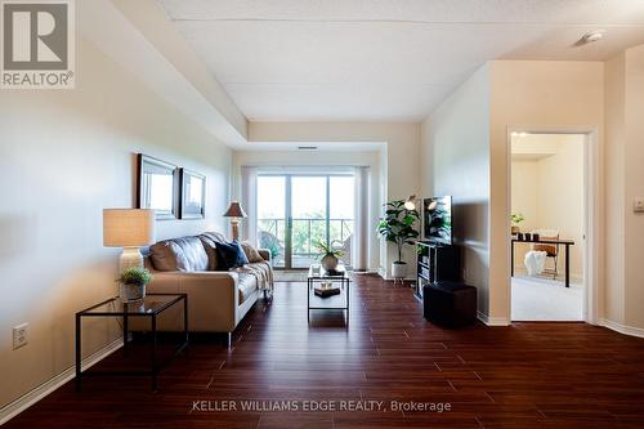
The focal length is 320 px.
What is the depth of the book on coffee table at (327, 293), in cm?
427.0
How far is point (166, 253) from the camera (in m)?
3.02
